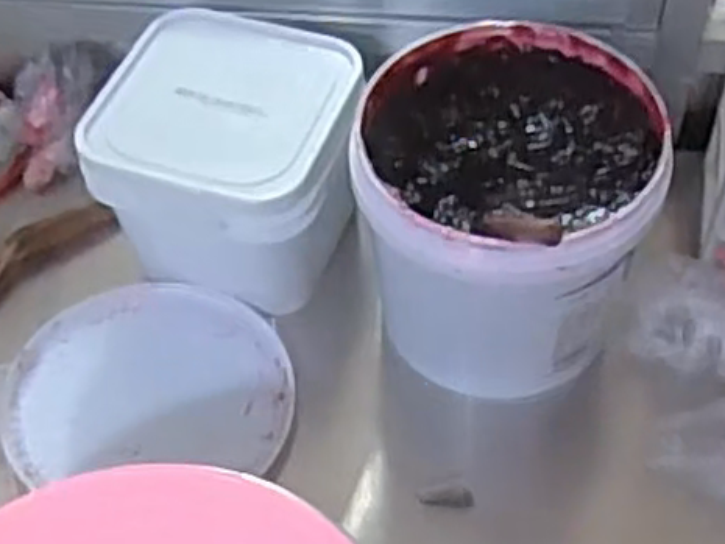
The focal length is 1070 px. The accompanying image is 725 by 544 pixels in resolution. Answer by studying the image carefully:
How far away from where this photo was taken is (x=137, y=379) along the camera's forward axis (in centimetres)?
77.8

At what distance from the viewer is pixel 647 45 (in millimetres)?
805

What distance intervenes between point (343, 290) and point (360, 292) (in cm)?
1.5

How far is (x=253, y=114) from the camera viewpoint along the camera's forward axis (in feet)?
2.48

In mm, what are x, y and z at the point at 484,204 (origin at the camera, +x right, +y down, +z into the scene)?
(78, -43, 680)

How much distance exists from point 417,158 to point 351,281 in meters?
0.16

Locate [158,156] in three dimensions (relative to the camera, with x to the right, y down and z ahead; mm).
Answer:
(-138, -78, 736)

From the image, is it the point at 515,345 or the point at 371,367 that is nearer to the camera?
the point at 515,345

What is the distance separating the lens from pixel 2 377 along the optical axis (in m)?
0.75

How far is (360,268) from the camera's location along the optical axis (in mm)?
827

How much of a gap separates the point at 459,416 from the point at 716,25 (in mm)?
365

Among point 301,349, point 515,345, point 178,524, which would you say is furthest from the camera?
point 301,349

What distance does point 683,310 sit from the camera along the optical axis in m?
0.74

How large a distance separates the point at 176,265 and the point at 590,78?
0.32 m

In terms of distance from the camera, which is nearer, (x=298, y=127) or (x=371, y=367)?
(x=298, y=127)

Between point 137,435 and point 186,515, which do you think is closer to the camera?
point 186,515

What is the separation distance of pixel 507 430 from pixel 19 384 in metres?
0.37

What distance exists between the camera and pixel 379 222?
2.142 feet

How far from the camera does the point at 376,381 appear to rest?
831mm

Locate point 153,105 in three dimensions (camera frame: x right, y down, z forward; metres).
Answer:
(-0.146, -0.117, 0.764)

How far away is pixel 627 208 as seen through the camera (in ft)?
2.07

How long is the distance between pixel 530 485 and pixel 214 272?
311mm

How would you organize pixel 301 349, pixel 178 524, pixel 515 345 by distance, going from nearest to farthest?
pixel 178 524, pixel 515 345, pixel 301 349
